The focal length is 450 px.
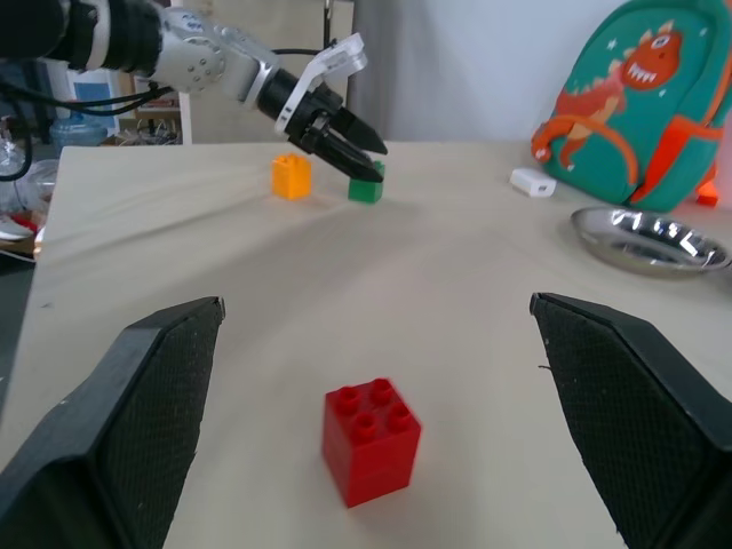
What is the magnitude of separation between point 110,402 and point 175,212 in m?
0.410

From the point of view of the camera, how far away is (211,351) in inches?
3.72

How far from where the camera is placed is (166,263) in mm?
353

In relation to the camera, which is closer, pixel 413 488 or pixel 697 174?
pixel 413 488

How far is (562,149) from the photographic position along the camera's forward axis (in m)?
0.656

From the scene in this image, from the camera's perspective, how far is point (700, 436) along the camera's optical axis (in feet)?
0.187

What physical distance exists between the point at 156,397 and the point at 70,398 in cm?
1.2

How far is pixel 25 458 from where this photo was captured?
0.053 m

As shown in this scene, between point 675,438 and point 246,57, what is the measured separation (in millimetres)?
442

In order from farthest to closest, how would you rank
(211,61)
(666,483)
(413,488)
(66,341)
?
(211,61) > (66,341) > (413,488) > (666,483)

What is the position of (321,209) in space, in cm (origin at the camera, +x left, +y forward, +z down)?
(4.1, 47.2, -6.4)

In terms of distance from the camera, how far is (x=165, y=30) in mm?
363

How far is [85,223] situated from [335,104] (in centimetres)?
25.8

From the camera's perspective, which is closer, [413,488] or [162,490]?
[162,490]

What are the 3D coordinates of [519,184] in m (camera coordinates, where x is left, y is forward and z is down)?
(-0.214, 0.607, -0.116)

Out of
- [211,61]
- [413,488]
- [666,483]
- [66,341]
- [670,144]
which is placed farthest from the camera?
[670,144]

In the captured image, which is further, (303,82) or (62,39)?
(303,82)

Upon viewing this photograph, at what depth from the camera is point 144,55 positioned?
359mm

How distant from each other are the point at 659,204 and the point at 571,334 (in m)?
0.607

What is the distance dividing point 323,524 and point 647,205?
1.930 ft

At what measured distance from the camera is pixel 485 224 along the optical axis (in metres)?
0.485

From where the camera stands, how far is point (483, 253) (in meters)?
0.423

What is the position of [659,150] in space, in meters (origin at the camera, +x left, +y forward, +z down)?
(-0.368, 0.552, -0.149)
